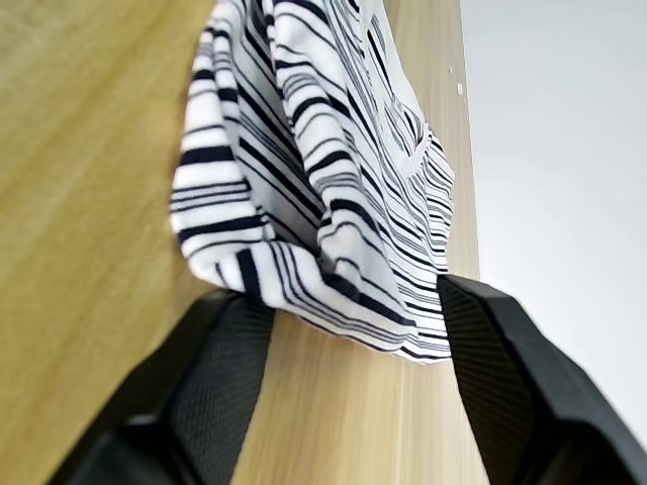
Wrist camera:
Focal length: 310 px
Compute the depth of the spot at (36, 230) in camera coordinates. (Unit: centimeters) It's roughly 8.1 centimeters from the lens.
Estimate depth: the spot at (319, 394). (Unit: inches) Roughly 5.9 inches from the viewpoint.
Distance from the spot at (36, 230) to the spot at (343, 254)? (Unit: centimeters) Roughly 8.3 centimeters in a straight line.
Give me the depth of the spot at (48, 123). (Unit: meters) I'd estimate 0.084 meters.
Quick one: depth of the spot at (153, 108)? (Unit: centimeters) Roughly 10.0 centimeters from the viewpoint.
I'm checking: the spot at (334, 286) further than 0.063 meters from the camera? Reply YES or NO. YES.
